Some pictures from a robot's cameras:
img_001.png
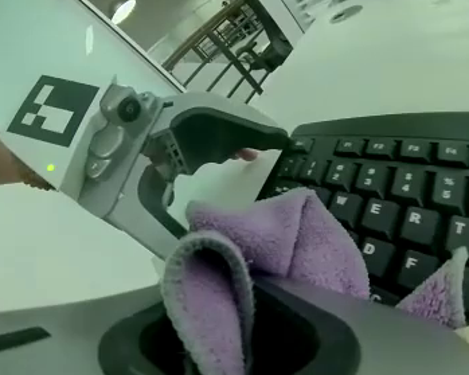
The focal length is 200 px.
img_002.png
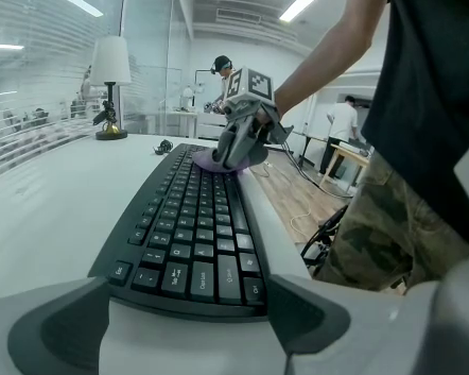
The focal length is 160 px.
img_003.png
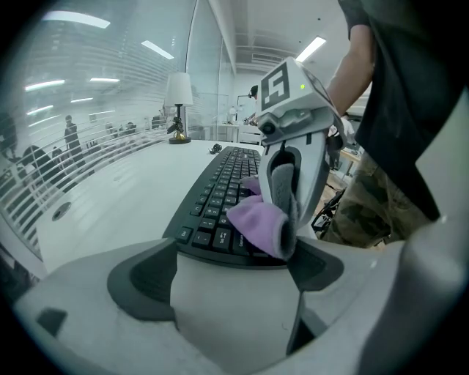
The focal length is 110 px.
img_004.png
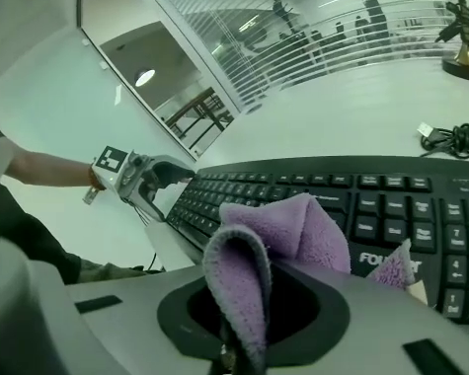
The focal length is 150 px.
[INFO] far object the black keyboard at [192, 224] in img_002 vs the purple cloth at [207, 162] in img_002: The purple cloth
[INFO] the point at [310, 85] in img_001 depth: 230 mm
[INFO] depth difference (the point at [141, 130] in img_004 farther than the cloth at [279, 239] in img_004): 1094 mm
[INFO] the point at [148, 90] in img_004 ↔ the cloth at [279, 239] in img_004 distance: 4873 mm
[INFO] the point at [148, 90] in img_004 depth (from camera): 3403 mm
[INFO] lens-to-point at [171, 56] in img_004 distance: 3244 mm
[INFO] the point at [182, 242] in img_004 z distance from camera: 213 mm
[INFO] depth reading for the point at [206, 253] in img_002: 128 mm
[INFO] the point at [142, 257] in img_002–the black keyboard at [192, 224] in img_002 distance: 61 mm
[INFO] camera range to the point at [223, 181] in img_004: 232 mm
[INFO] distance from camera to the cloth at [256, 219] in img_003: 107 mm
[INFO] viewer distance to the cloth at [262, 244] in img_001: 98 mm
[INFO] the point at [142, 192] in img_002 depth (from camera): 184 mm
